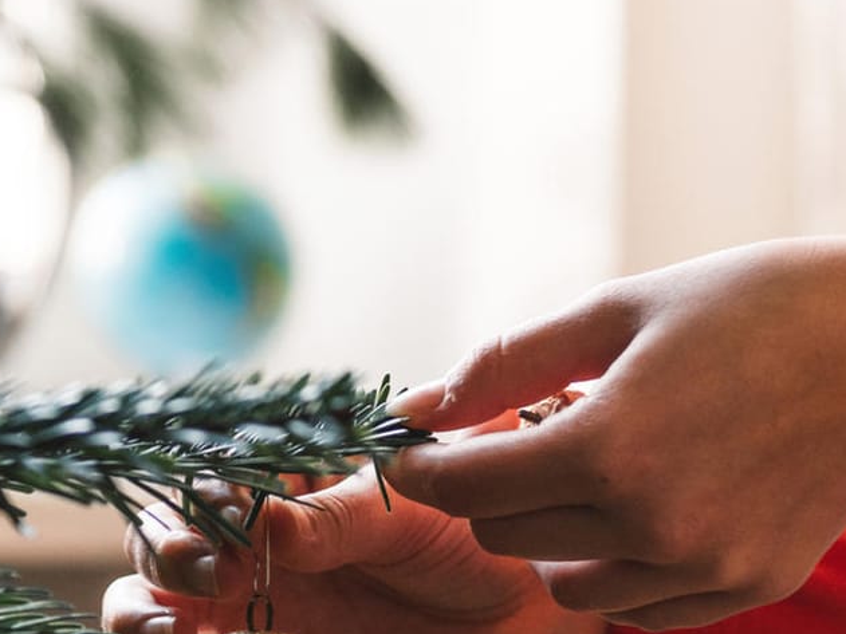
width check, the blue globe seen at 177,266 vs 0.2 m: is it wider
Reply YES or NO.
NO
